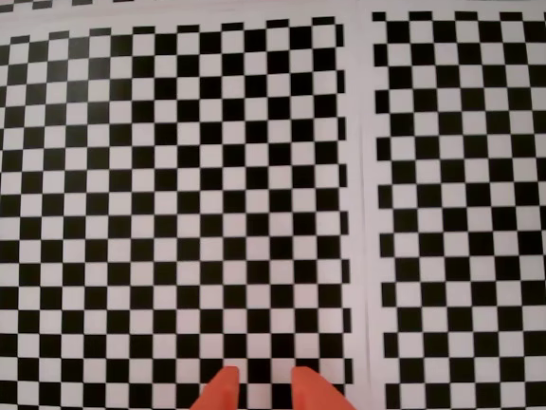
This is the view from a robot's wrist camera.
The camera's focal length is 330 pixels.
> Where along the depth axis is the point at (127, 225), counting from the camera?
0.103 m
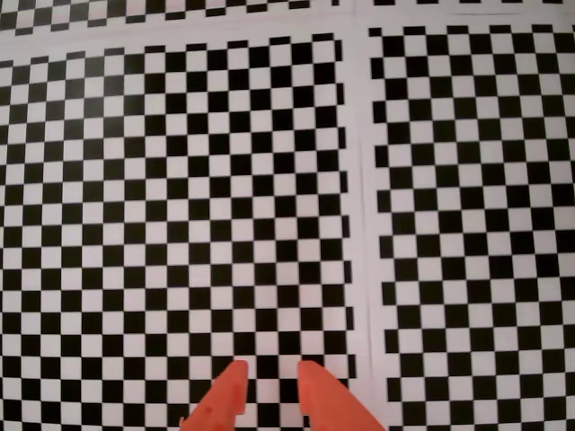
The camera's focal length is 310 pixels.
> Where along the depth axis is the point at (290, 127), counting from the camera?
0.102 m
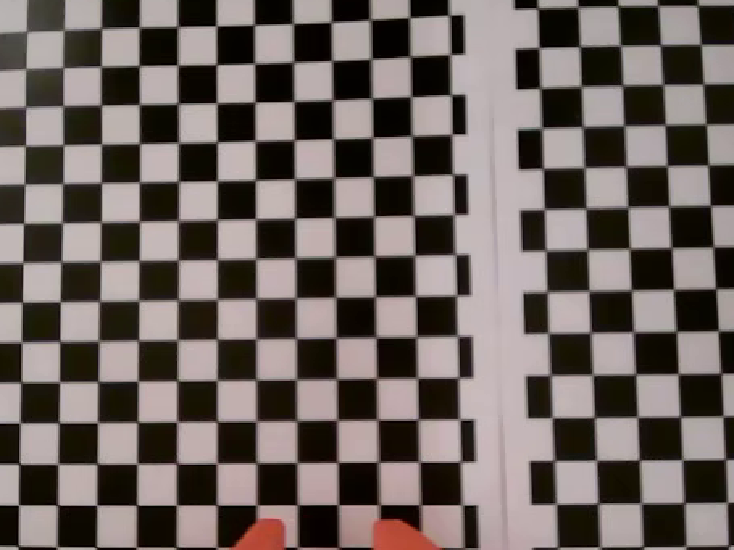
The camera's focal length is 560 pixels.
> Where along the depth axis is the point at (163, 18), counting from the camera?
0.101 m
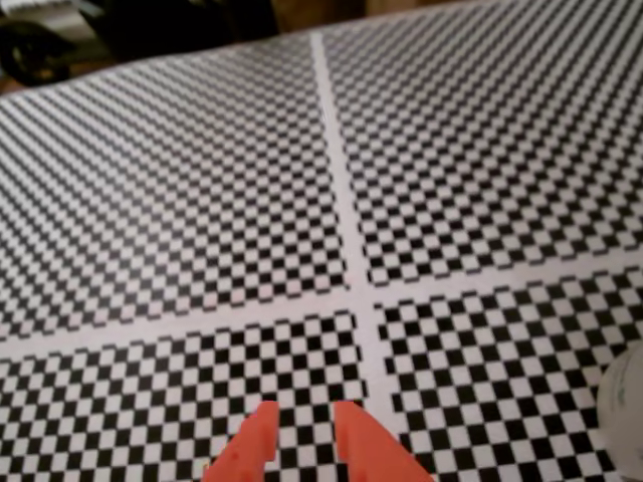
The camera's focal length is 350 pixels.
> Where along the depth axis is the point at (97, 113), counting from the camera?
0.227 m
